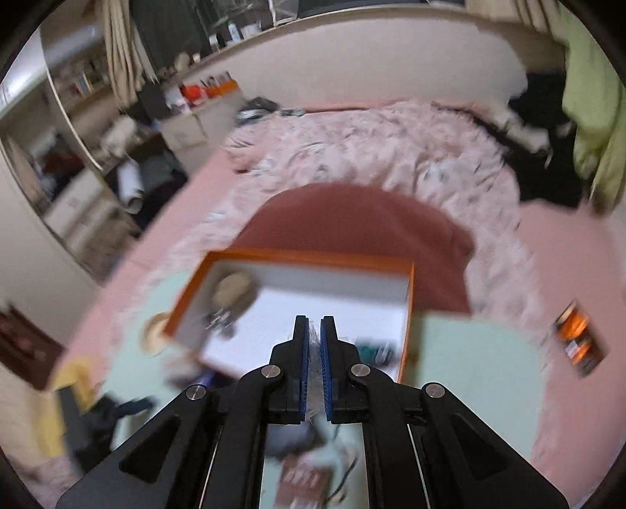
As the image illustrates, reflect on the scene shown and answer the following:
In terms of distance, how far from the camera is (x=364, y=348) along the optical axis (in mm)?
211

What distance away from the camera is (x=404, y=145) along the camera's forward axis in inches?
17.17

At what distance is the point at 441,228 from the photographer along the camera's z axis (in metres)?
0.257

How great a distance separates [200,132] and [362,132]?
0.884 m

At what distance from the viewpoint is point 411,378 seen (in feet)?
0.628

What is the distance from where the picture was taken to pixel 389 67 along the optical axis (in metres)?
0.813

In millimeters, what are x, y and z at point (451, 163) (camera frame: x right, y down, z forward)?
(344, -245, 486)

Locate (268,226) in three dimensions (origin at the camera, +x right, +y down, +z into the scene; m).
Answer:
(-0.057, -0.047, 0.308)

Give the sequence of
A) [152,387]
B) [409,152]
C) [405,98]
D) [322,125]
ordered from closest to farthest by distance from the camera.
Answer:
[152,387] → [409,152] → [322,125] → [405,98]

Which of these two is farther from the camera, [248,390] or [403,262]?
[403,262]

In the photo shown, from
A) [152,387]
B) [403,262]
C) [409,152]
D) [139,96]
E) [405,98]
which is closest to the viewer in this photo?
[403,262]

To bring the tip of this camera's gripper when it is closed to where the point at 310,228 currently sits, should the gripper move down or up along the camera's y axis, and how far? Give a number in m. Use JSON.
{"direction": "up", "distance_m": 0.078}

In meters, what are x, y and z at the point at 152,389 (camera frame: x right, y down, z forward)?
(-0.213, 0.169, 0.234)

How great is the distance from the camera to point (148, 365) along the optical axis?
26.0 cm

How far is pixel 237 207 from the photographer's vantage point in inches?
24.44

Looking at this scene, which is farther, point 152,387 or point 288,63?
point 288,63

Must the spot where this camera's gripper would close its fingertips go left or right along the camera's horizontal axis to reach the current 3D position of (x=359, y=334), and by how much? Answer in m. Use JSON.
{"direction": "right", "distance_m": 0.046}

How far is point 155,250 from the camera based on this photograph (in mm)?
710

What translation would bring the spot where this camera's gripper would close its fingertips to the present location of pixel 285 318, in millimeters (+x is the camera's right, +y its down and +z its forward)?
(-32, 26, 135)

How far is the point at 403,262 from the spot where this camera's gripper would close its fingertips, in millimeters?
113

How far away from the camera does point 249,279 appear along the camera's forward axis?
0.293 m

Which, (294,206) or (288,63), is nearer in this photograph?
(294,206)

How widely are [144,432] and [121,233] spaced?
1.959m

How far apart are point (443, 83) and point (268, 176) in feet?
3.090

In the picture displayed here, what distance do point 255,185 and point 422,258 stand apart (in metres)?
0.562

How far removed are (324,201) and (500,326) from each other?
262 mm

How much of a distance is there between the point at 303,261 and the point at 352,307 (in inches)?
2.84
